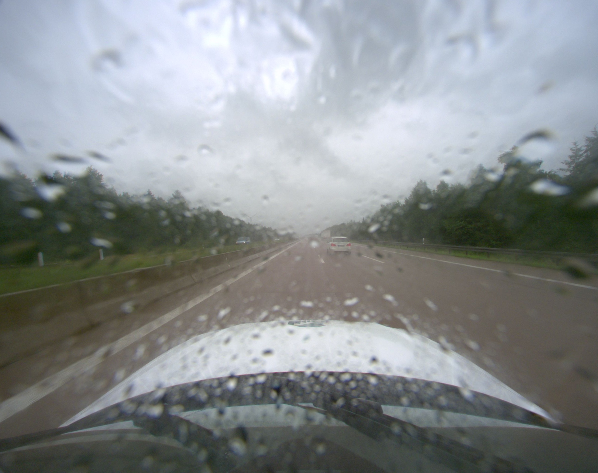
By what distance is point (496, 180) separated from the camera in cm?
3154

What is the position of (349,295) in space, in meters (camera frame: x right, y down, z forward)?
(1.18, 1.51, 5.67)

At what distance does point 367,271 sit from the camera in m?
9.59

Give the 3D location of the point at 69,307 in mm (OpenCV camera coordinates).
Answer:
(-3786, 1165, 3629)

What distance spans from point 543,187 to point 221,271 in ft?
114

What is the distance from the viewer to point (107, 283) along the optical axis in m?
4.38

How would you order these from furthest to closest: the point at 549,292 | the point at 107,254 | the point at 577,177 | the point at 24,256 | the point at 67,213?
the point at 107,254 → the point at 67,213 → the point at 24,256 → the point at 577,177 → the point at 549,292

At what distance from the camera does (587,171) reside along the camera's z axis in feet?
71.5

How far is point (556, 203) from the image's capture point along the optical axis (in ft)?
78.3

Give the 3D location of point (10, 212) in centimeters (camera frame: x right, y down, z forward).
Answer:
(-4513, -342, 3449)

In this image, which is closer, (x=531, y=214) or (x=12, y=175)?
(x=531, y=214)

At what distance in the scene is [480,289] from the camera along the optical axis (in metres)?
6.36

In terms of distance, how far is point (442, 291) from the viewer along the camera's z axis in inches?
246

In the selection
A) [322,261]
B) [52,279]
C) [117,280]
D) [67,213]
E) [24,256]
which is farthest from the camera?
[67,213]

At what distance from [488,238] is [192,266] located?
39.2 meters

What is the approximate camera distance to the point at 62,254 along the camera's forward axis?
4035 cm

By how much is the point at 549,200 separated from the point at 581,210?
3.31 metres

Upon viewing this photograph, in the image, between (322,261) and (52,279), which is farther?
(322,261)

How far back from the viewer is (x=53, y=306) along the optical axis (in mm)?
3442

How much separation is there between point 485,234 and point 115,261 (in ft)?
135

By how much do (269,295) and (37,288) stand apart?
4015 millimetres

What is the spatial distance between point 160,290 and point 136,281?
0.84 m

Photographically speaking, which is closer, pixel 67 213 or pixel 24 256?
pixel 24 256
